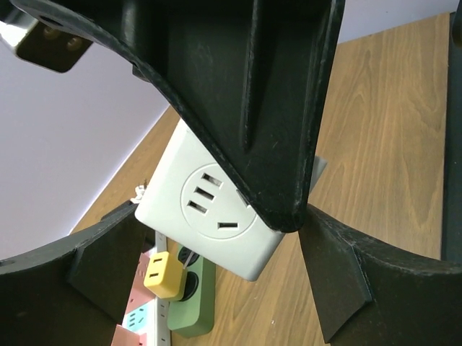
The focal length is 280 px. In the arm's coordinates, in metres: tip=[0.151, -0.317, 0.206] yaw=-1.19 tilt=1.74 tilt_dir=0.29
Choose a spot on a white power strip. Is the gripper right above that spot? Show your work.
White power strip: at (191, 203)
Where the gripper would land: (221, 207)
Error right in the picture ≈ 0.006 m, after correcting for the viewing angle (in raw pixels, the point is left of the landing spot)
Error up in the picture ≈ -0.024 m
Picture right, in the arm's axes = (cos(yaw), sin(yaw)) = (cos(-1.19), sin(-1.19)) = (0.372, -0.928)
Picture up, in the arm's axes = (-sin(yaw), cos(yaw)) = (0.928, 0.372)
Move = error right × picture right + error up × picture up = 0.006 × (0.372, -0.928) + (-0.024) × (0.928, 0.372) = (-0.020, -0.014) m
New position = tip + move = (0.151, -0.317) + (-0.020, -0.014) = (0.131, -0.331) m
Length of the move = √((-0.020)² + (-0.014)²) = 0.024 m
Lined up (within 0.02 m)? 0.024 ≥ 0.02, so no
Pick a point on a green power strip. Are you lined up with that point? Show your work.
Green power strip: at (191, 315)
Where the gripper would land: (221, 207)
Error right in the picture ≈ -0.140 m
Error up in the picture ≈ 0.037 m, after correcting for the viewing angle (in raw pixels, the point is below the landing spot)
Picture right, in the arm's axes = (cos(yaw), sin(yaw)) = (cos(-1.19), sin(-1.19)) = (0.372, -0.928)
Picture up, in the arm's axes = (-sin(yaw), cos(yaw)) = (0.928, 0.372)
Move = error right × picture right + error up × picture up = -0.140 × (0.372, -0.928) + 0.037 × (0.928, 0.372) = (-0.018, 0.144) m
New position = tip + move = (0.151, -0.317) + (-0.018, 0.144) = (0.133, -0.173) m
Length of the move = √((-0.018)² + 0.144²) = 0.145 m
Lined up (within 0.02 m)? 0.145 ≥ 0.02, so no
